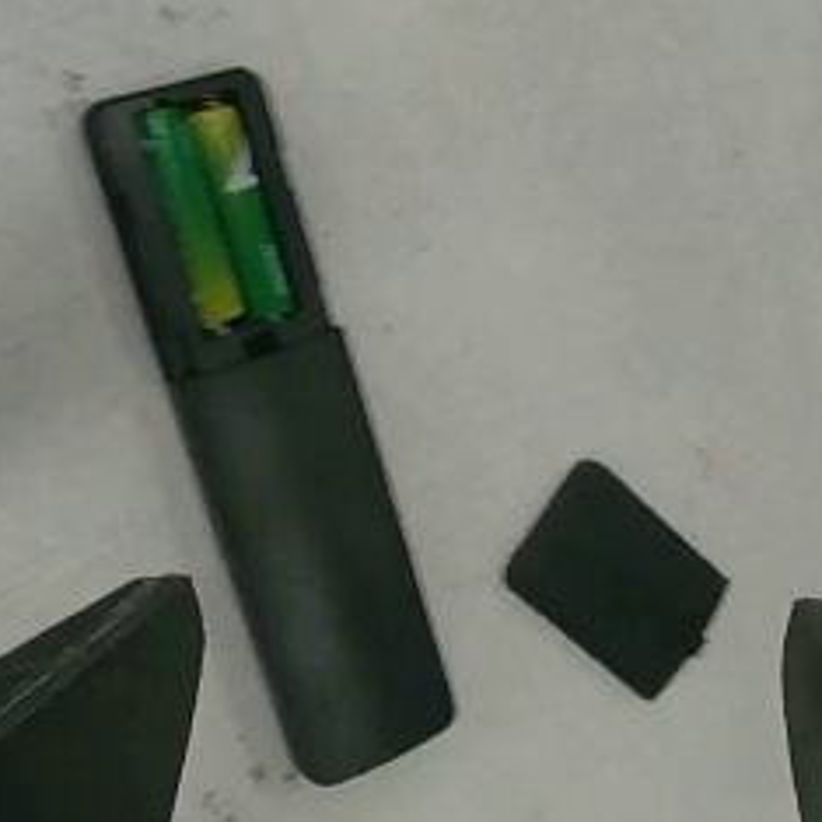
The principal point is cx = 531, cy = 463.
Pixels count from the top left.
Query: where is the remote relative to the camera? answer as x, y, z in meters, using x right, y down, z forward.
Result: (-0.051, 0.014, 0.286)
